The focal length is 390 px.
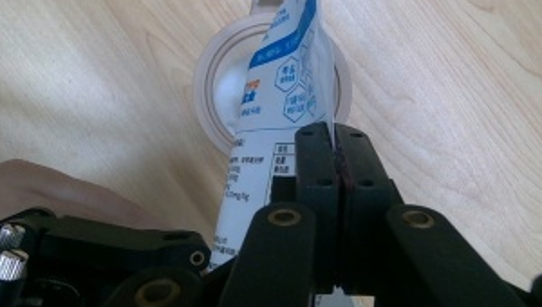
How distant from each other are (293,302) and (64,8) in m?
0.297

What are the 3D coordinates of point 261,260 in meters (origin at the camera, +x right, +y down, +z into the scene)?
(-0.001, 0.017, 0.063)

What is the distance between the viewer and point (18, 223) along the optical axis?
0.104 metres

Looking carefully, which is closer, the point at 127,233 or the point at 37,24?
the point at 127,233

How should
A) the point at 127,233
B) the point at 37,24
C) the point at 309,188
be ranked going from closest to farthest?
the point at 309,188 → the point at 127,233 → the point at 37,24

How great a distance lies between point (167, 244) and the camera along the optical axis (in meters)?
0.119

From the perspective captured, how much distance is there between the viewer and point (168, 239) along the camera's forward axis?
0.407 ft

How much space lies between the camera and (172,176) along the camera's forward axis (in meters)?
0.286

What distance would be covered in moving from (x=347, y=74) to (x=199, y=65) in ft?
0.241

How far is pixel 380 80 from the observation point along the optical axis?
0.948 feet

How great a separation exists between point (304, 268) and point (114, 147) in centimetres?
25.2

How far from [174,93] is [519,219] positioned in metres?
0.280

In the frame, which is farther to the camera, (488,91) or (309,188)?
(488,91)

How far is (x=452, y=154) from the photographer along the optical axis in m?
0.292

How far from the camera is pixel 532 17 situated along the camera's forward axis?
29.1 centimetres

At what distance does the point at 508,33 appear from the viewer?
291 millimetres

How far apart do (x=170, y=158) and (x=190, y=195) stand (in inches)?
1.20

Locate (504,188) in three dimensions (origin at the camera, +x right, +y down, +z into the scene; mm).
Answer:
(182, 27, 294)

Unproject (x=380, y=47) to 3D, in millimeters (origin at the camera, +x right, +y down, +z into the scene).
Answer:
(82, -79, 288)

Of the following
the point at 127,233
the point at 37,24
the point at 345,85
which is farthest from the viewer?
the point at 37,24

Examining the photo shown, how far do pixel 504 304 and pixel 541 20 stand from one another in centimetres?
32.6

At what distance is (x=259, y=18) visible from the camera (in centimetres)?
19.1

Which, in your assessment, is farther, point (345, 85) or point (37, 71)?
point (37, 71)
